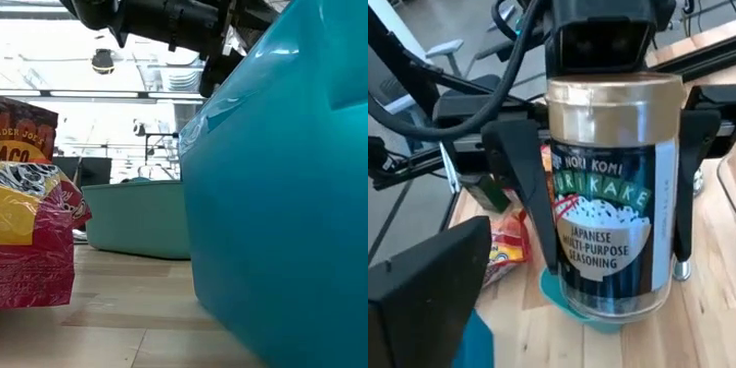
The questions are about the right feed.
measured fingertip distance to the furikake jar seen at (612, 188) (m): 0.037
